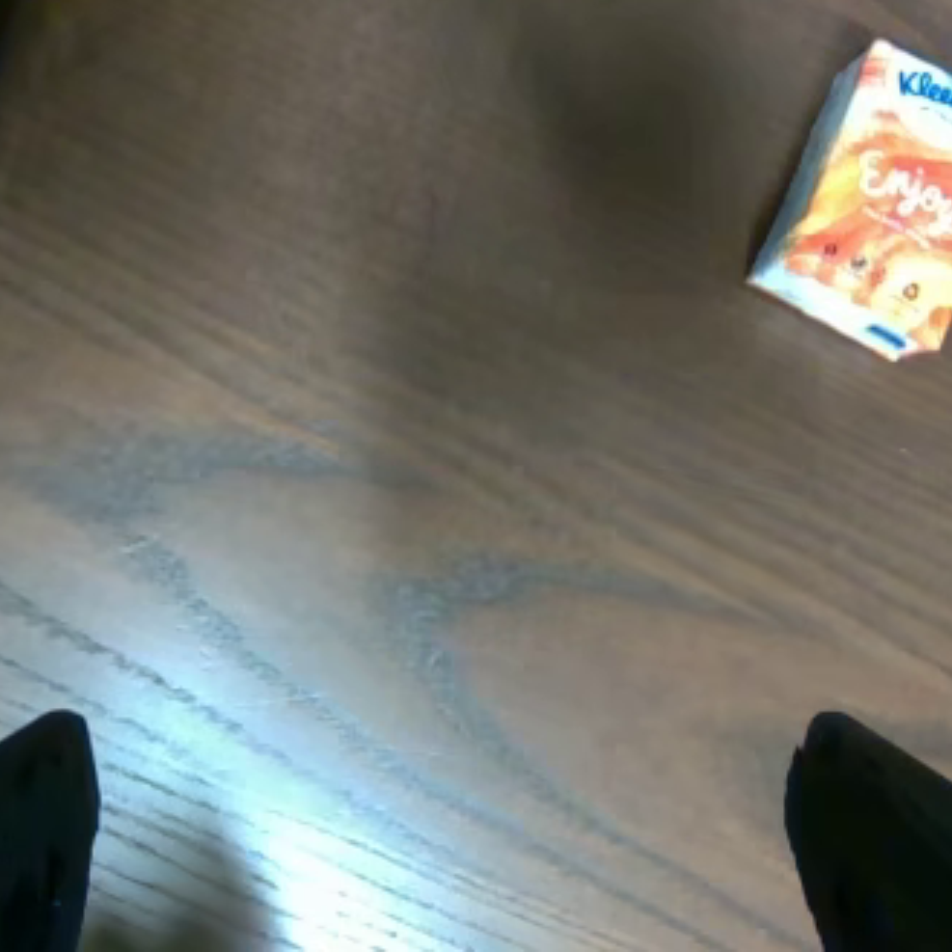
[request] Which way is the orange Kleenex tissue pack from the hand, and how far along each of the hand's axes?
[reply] 5.1 in to the right, 1.3 in up and 7.5 in forward
